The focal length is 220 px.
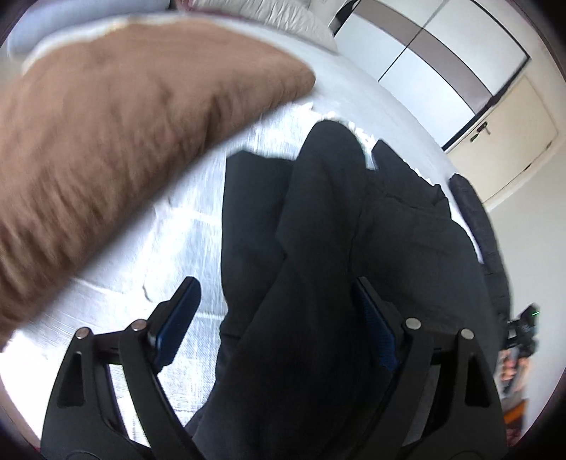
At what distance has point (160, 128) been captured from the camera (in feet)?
0.43

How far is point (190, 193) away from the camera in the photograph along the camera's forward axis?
0.16m

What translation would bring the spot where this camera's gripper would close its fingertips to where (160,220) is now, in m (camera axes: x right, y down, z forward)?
(-0.080, -0.039, 0.005)

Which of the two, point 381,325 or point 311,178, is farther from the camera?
point 311,178

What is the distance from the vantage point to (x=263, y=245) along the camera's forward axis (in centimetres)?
14.0

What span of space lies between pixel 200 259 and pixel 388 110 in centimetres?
81.7

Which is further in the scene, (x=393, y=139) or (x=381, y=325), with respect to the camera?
(x=393, y=139)

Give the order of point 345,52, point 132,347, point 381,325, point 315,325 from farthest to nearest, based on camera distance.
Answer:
point 345,52 > point 315,325 > point 381,325 > point 132,347

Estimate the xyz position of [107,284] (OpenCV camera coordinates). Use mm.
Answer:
(-103, 35, 100)

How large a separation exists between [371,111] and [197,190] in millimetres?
568

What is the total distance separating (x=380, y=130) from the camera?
45.2 cm

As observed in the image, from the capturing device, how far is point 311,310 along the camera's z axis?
111 mm

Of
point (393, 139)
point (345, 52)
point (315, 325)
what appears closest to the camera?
point (315, 325)

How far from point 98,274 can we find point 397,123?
830mm

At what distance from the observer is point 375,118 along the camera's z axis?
49.1 cm

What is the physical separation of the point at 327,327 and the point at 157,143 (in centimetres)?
16.2

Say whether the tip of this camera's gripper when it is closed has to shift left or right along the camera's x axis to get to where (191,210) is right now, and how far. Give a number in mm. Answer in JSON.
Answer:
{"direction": "left", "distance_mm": 61}

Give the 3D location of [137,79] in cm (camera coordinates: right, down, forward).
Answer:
(-12.1, -13.0, 12.9)

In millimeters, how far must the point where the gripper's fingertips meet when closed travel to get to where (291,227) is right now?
37

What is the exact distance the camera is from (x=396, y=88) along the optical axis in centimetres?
151.3

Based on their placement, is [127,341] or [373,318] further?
[373,318]

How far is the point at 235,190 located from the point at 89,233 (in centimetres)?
10.8

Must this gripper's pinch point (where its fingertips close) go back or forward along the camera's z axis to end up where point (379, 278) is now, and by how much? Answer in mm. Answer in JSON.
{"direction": "forward", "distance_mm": 56}

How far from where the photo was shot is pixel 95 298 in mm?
92

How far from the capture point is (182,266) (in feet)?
0.43

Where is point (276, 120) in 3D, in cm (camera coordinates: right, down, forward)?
(0.1, -13.5, 25.4)

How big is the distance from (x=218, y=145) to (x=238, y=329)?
15.9cm
